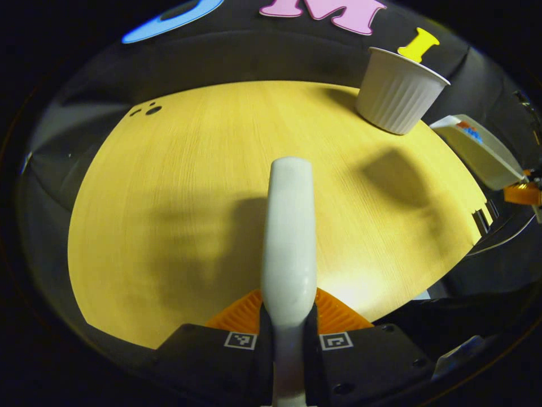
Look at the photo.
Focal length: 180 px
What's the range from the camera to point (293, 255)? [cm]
11.0 cm
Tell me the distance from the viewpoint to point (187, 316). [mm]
152 mm
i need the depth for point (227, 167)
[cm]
26.5 cm
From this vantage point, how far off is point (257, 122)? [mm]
331 mm
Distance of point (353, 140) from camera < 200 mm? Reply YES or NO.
NO
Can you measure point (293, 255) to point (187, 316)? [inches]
6.3 in
